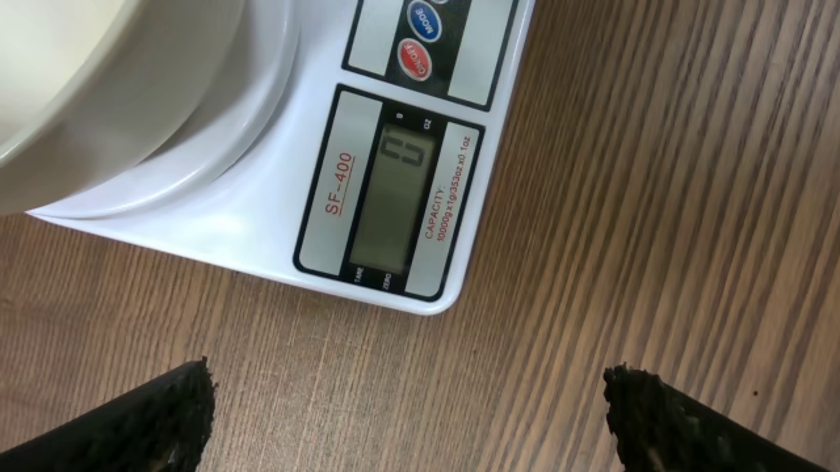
Compute the lateral displacement of the bowl near (100, 116) from the center of the fingertips. (in metres)
Answer:
left by 0.063 metres
Are my fingertips within 0.09 metres of the blue button near (424, 20)?
Answer:
no
Estimate the distance between the camera and the bowl near (100, 116). (in metres)
Answer:
0.084 metres
My hand camera: how far up or down to the bowl near (100, 116) from my aim in metres?
Answer:
up by 0.057 metres
